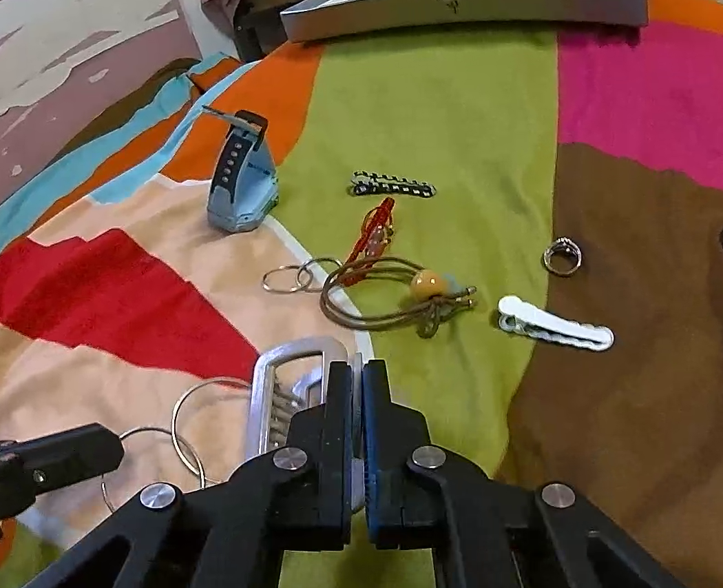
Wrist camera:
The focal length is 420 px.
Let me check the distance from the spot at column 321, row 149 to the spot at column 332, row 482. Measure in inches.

11.2 inches.

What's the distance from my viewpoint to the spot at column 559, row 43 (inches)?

10.0 inches.

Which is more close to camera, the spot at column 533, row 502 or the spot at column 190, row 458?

The spot at column 533, row 502.

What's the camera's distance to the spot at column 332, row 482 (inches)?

3.1 inches.

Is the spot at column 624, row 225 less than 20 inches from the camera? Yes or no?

Yes.

